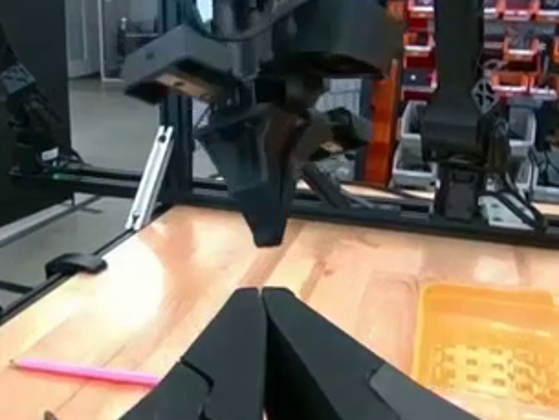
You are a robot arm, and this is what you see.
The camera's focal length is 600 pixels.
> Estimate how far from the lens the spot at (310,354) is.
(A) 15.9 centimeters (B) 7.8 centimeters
(B) 7.8 centimeters
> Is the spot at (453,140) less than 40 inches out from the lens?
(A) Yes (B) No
(A) Yes
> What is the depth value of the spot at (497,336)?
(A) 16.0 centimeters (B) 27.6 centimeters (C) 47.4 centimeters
(C) 47.4 centimeters
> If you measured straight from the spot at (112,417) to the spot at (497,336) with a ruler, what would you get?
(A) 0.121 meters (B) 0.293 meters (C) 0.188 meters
(B) 0.293 meters
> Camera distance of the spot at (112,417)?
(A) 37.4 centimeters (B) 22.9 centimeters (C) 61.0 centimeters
(A) 37.4 centimeters
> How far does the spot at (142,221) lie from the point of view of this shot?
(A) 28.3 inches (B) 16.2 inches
(A) 28.3 inches
